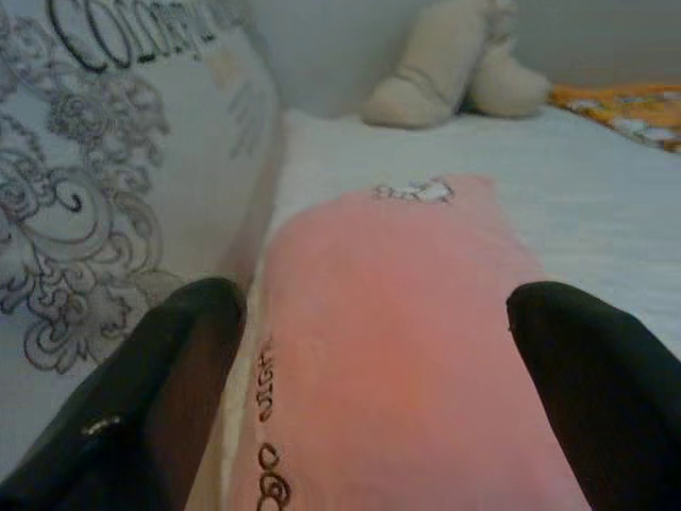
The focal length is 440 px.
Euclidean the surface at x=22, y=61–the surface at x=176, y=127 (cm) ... 15.7
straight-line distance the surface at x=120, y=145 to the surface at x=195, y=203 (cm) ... 9.2
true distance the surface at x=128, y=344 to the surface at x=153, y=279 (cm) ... 24.0
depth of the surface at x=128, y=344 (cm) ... 6.9
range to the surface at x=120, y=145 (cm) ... 30.8
